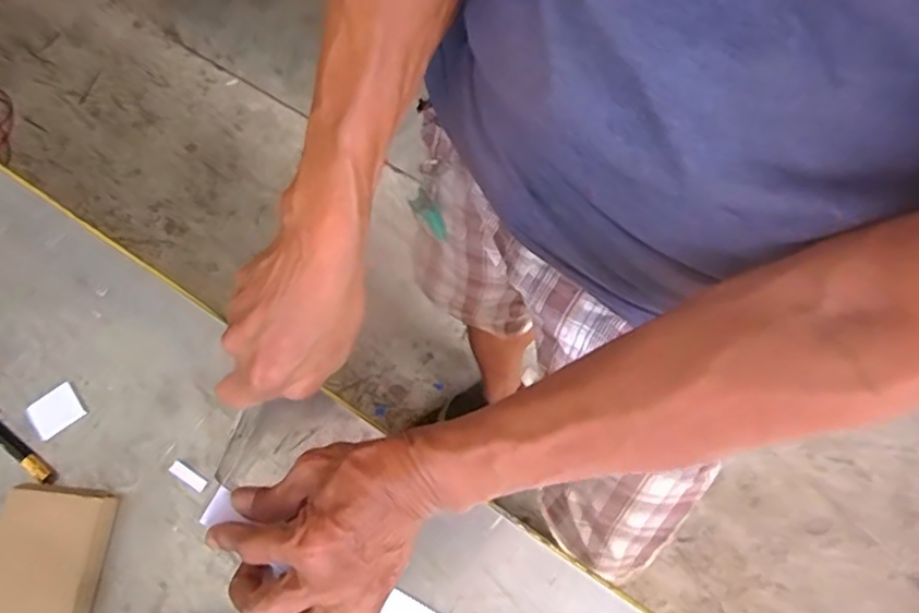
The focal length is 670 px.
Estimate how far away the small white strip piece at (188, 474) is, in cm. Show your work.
Opposite edges: (171, 464), (205, 487)
Real span ≈ 2.7 cm
Span in the image = √((205 - 171)² + (487 - 464)²) = 41 px
Distance = focal length · real span / span in the image = 670 · 2.7 / 41 = 44.1 cm
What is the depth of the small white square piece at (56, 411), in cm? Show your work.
Opposite edges: (32, 427), (78, 396)
Real span ≈ 3.7 cm
Span in the image = √((78 - 32)² + (427 - 396)²) = 55 px
Distance = focal length · real span / span in the image = 670 · 3.7 / 55 = 45.1 cm
